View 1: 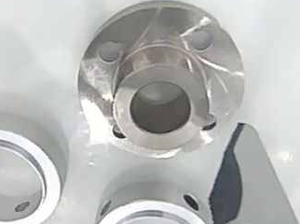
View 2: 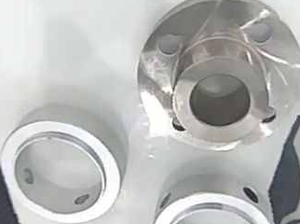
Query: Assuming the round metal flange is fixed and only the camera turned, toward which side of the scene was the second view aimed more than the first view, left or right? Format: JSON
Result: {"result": "left"}
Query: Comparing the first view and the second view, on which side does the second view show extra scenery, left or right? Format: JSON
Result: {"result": "left"}
